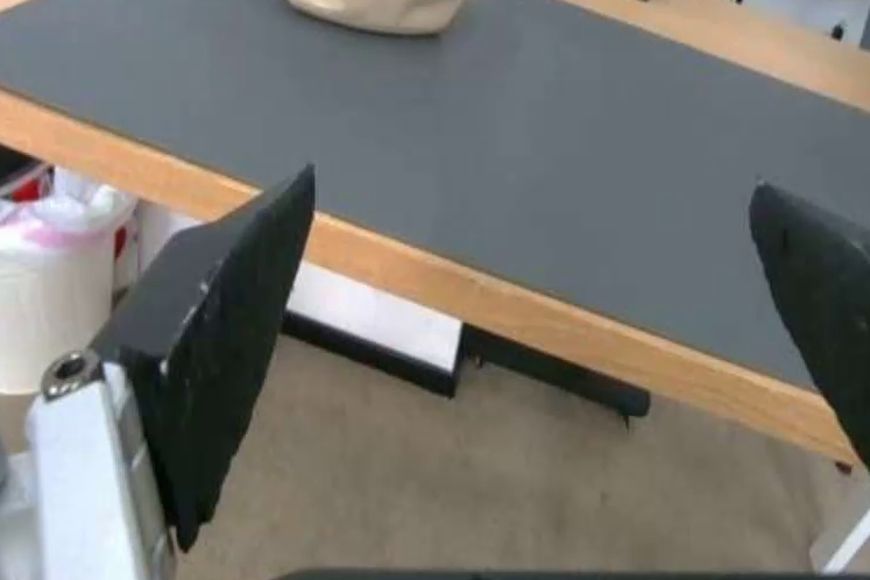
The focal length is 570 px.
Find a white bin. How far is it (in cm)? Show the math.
Pixel: (20, 308)
Endpoints: (21, 249), (28, 393)
Size in the image = √((28 − 21)² + (393 − 249)²) = 144 px
True size ≈ 24.4 cm
Depth = focal length × true size ÷ size in the image = 570 × 24.4 ÷ 144 = 96.6 cm
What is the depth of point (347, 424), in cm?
117.2
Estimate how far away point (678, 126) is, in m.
0.45
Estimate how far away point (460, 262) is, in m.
0.28
